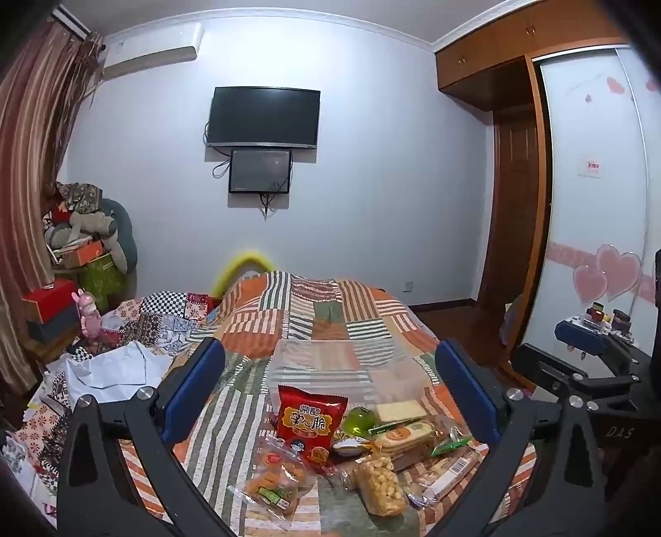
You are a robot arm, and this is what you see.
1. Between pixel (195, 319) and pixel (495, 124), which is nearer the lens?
Pixel (195, 319)
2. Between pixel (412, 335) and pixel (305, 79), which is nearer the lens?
Pixel (412, 335)
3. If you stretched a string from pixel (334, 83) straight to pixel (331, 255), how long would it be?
About 129 centimeters
